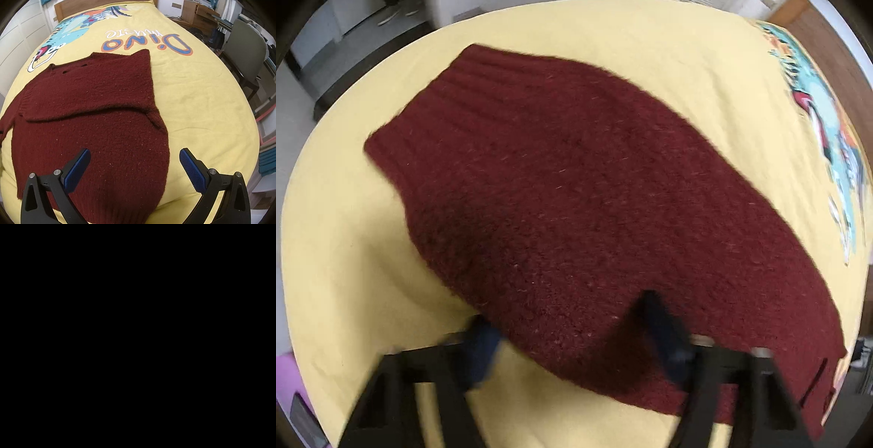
- Tell me the distance from the viewpoint to the bed cover located at (198, 96).
- 22.3cm
- Tell me the distance from the viewpoint to the sweater located at (96, 124).
- 19.1cm
- Tell me the distance from the viewpoint to point (142, 142).
- 17.6cm
- Tell me the distance from the viewpoint to point (123, 153).
- 17.0cm
- Tell me the distance from the viewpoint to point (178, 199).
- 14.0cm
